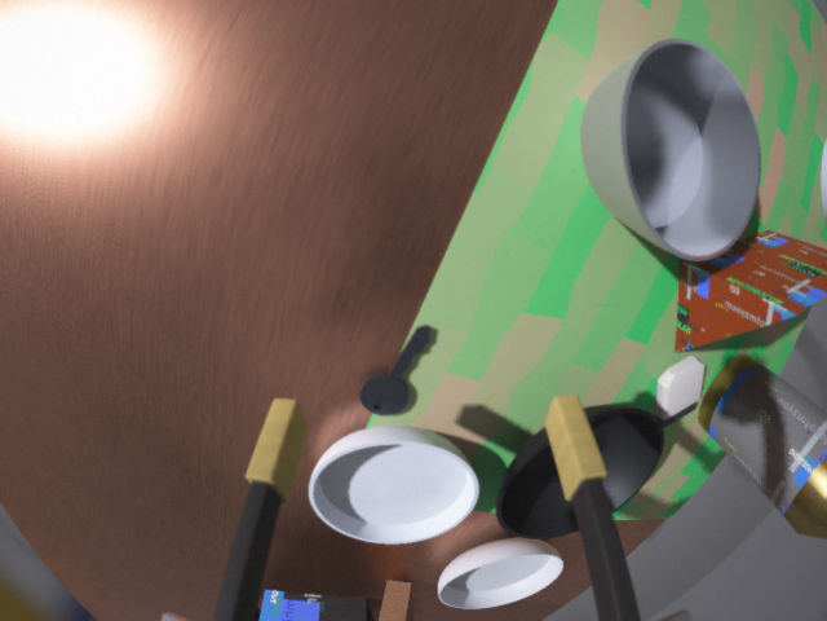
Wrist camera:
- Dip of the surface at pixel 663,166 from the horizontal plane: 0 degrees
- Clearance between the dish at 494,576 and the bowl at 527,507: 3.8 cm
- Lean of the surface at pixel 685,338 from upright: 0 degrees
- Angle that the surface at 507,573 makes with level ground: 0 degrees
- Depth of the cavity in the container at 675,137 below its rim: 3.5 cm
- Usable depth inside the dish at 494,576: 1.7 cm
